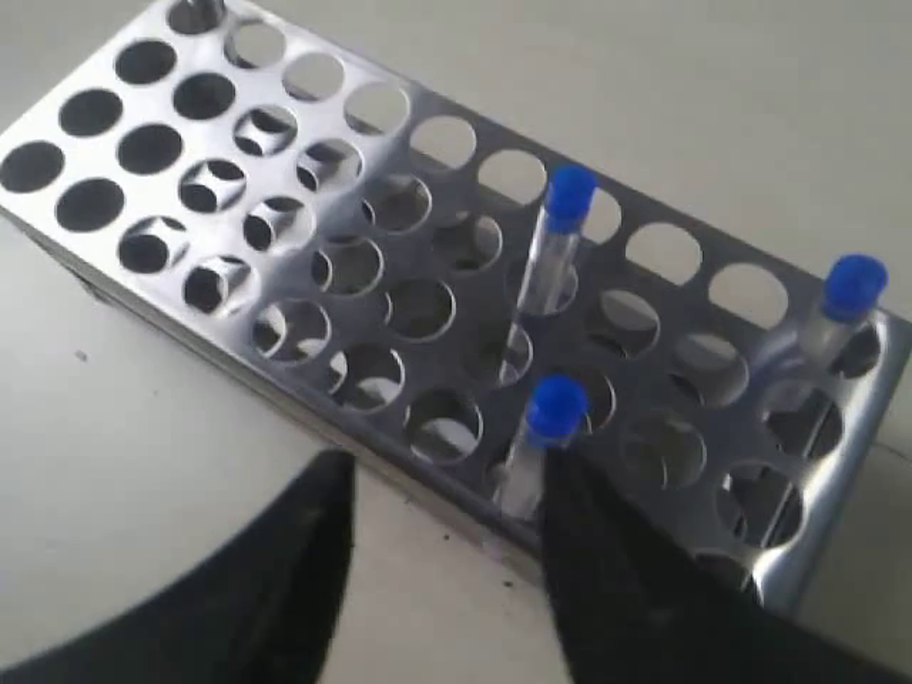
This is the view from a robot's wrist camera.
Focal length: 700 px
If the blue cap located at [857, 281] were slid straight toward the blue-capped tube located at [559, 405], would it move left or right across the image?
Left.
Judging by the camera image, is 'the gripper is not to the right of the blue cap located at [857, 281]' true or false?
True.
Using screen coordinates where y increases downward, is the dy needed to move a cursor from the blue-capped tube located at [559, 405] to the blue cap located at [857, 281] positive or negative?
Negative.
